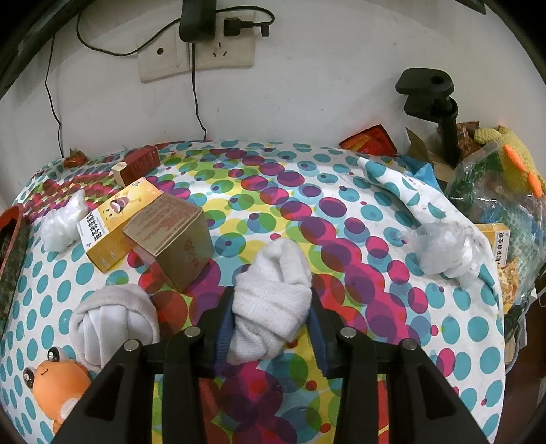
- depth of the dotted colourful tablecloth at [341, 204] relative to the white sock roll at [273, 301], how much more
1: 10.3 centimeters
2: 2.5 centimeters
3: 5.1 centimeters
4: 1.2 centimeters
- 1
- Which one's further back, pixel [119, 106] or pixel [447, 219]?
1: pixel [119, 106]
2: pixel [447, 219]
- 1
- Measured from the camera, is pixel [224, 98] farther than pixel [264, 314]?
1: No
2: Yes
- 2
- For pixel [115, 139] and pixel [430, 250], which is farther from the camera?
1: pixel [115, 139]
2: pixel [430, 250]
- 1
- Please tell me the depth of pixel [397, 205] as seen from the camera.
1: 29.7 centimeters
2: 43.6 centimeters
3: 20.2 centimeters
- 3
- Estimate how far pixel [115, 139] lies from the dotted colourful tablecloth at [341, 204] in the physical scene.
1: 27.1 centimeters
2: 80.9 centimeters
3: 39.0 centimeters
4: 56.2 centimeters
- 3
